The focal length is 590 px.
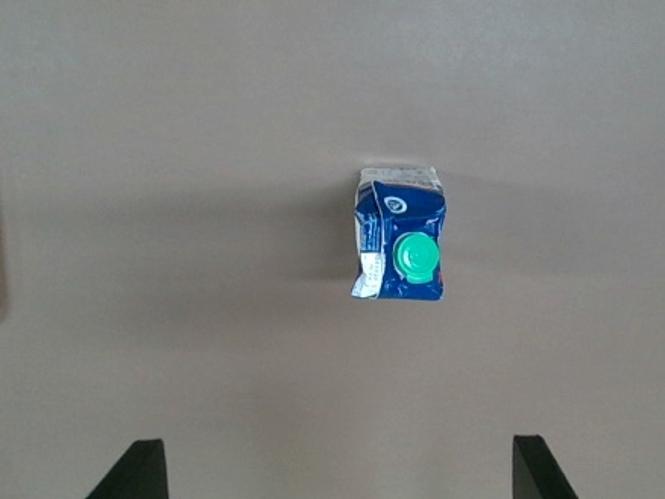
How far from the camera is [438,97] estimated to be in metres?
0.576

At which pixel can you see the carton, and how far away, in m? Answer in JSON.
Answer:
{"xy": [401, 254], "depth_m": 0.407}

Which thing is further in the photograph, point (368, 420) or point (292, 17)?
point (368, 420)

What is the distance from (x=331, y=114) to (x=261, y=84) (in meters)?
0.076

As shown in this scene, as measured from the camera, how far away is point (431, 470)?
0.676 m

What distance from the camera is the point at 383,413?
2.178ft

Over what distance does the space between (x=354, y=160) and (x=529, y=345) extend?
27.5 cm

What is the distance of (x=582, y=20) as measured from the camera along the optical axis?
0.544 meters

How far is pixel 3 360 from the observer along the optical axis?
690 millimetres

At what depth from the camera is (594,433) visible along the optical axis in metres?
0.646

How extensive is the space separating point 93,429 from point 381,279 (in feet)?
1.516

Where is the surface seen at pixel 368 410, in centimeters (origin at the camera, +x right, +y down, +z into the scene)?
(4.1, 18.1, 66.5)

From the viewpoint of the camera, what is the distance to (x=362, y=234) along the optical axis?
1.350ft

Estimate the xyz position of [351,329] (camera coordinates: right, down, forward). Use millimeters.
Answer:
(22, 87, 643)

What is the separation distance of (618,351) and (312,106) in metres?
0.420

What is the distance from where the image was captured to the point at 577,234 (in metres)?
0.594

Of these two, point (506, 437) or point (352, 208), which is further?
point (506, 437)

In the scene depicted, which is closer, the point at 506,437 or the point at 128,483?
the point at 128,483
